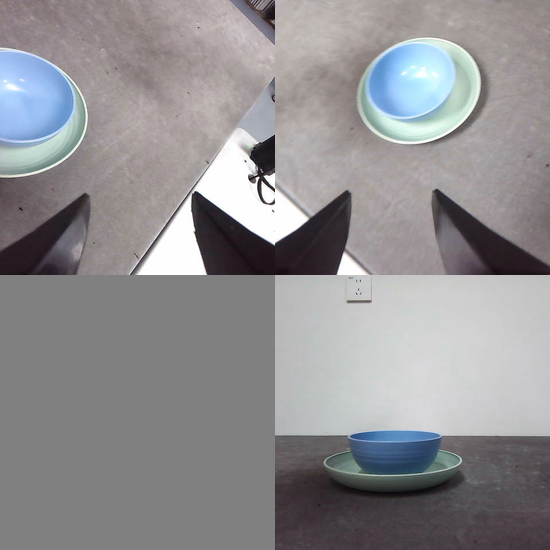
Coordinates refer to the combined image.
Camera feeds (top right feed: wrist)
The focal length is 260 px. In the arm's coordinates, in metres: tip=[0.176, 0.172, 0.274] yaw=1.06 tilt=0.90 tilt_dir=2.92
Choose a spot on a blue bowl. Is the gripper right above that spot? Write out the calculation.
Blue bowl: at (409, 79)
Spot straight below the gripper: (454, 245)
Offset right in the picture ≈ -0.044 m
Offset up in the picture ≈ 0.264 m
Picture right, in the arm's axes = (cos(yaw), sin(yaw)) = (cos(1.06), sin(1.06)) = (0.489, 0.872)
Picture up, in the arm's axes = (-sin(yaw), cos(yaw)) = (-0.872, 0.489)
Move = offset right × picture right + offset up × picture up = -0.044 × (0.489, 0.872) + 0.264 × (-0.872, 0.489) = (-0.252, 0.091) m
Target = tip + move = (0.176, 0.172) + (-0.252, 0.091) = (-0.076, 0.263) m
Distance to move = √((-0.252)² + 0.091²) = 0.268 m
Lined up (within 0.02 m)? 0.268 ≥ 0.02, so no
